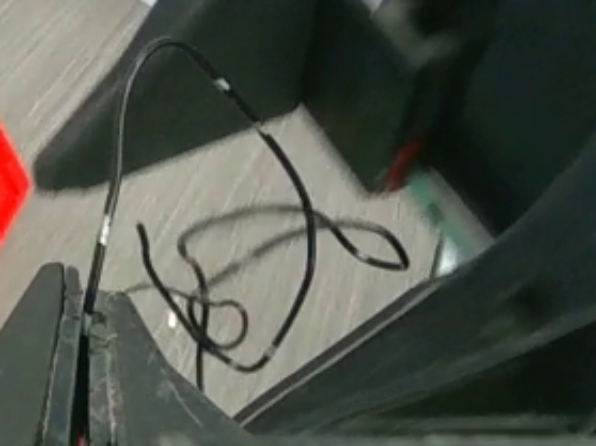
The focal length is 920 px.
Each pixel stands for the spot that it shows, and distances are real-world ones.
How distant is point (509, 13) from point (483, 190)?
4.5 centimetres

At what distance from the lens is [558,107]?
7.09 inches

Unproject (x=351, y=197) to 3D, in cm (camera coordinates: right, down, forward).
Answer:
(3.7, -2.0, 72.6)

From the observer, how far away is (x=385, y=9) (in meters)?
0.219

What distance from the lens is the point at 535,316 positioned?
163 mm

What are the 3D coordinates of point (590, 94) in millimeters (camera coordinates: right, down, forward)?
(49, -22, 173)

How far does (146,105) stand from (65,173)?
0.027 m

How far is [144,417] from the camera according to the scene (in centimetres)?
8.5

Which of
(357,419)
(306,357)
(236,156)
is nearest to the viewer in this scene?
(357,419)

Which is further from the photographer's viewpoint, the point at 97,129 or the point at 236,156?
the point at 236,156

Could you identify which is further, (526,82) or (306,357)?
(306,357)

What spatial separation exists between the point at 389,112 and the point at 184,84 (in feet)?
0.166

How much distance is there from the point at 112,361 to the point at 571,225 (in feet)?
0.280

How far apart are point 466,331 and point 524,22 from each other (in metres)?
0.058

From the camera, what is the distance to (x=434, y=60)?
0.689ft

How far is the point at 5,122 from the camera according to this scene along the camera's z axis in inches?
24.06

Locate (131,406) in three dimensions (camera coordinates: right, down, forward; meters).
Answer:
(-0.016, 0.018, 0.088)

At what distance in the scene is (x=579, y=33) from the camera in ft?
0.556

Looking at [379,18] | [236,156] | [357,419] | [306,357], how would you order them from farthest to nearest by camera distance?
[236,156] → [306,357] → [379,18] → [357,419]

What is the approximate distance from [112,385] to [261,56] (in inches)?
6.19

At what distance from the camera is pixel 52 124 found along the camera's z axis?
0.631 meters

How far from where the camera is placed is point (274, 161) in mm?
712
